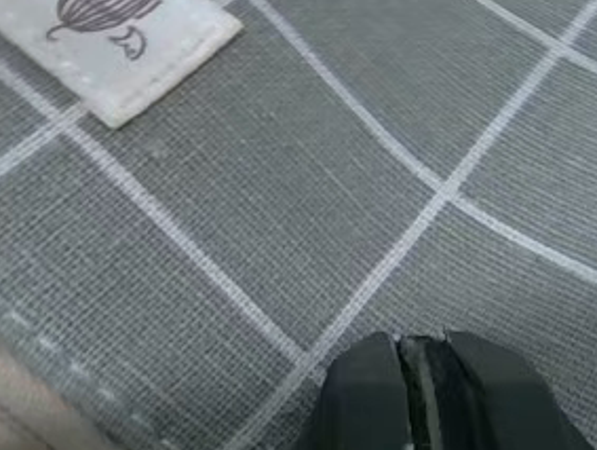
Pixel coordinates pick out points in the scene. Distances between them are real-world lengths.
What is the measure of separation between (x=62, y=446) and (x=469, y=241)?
2.17 inches

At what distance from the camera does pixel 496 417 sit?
2.71 inches

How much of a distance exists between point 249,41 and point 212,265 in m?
0.035

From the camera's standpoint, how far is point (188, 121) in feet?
0.347

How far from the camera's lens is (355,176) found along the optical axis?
0.109 m

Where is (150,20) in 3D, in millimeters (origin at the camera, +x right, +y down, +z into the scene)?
(-19, -27, 112)

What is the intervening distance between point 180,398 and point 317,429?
21 millimetres

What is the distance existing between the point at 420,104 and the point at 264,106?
2.3cm

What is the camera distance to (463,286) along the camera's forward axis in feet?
0.339

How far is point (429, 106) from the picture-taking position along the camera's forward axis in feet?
0.384

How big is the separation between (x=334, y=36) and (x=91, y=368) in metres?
0.059

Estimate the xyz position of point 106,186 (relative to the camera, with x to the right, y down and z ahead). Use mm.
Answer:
(-22, -4, 98)

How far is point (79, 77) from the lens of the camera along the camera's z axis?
104 mm

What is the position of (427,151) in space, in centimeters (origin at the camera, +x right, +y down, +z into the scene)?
(1.8, -1.0, 11.3)

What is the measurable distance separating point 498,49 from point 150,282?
0.213 feet

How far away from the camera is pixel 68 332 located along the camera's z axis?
8.8 cm

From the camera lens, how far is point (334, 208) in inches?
4.14

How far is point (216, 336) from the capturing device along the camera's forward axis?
92mm
